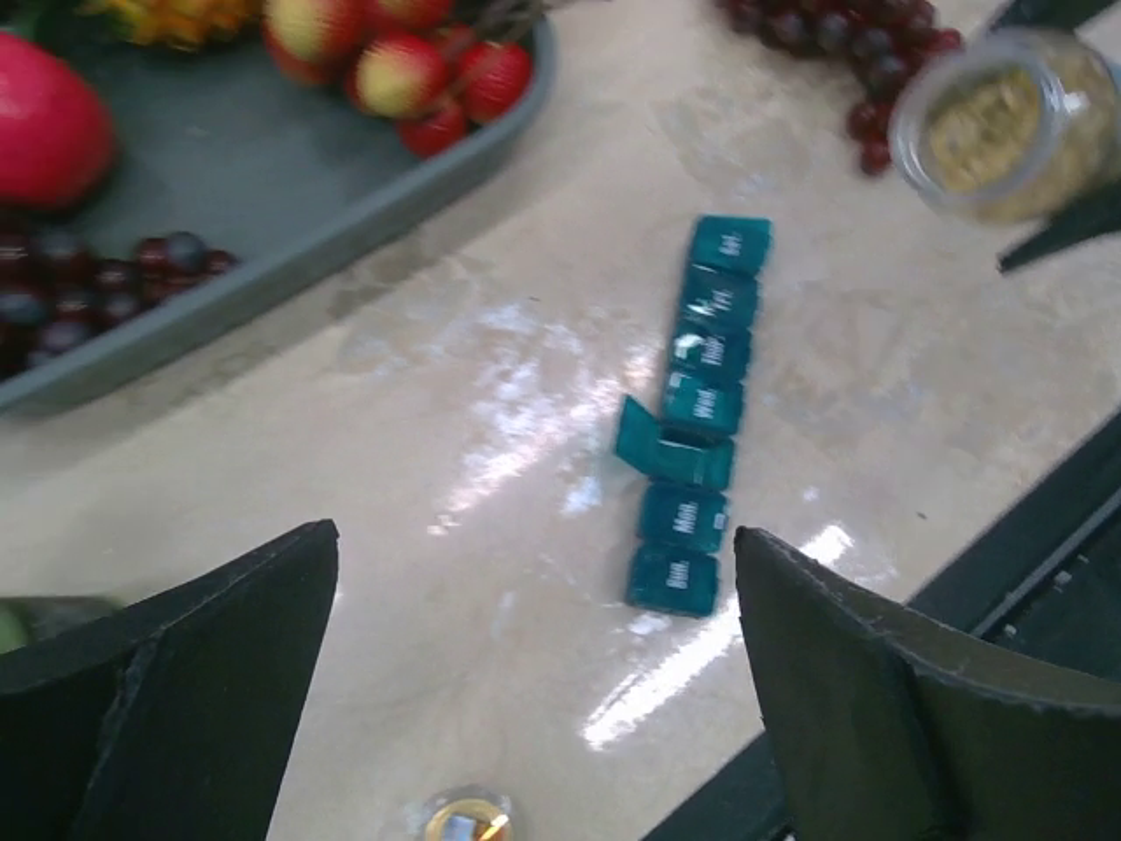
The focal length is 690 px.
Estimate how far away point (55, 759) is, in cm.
6.5
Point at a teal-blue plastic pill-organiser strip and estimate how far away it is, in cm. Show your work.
Pixel: (687, 447)
Edges: (652, 608), (713, 215)
Size in the image = sqrt((713 - 652)^2 + (608 - 215)^2) = 398 px
True size: about 20.1 cm
Depth = focal length * true size / size in the image = 690 * 20.1 / 398 = 34.8 cm
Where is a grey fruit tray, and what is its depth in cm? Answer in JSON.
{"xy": [247, 158], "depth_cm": 36.4}
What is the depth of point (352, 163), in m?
0.369
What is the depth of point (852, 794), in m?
0.089
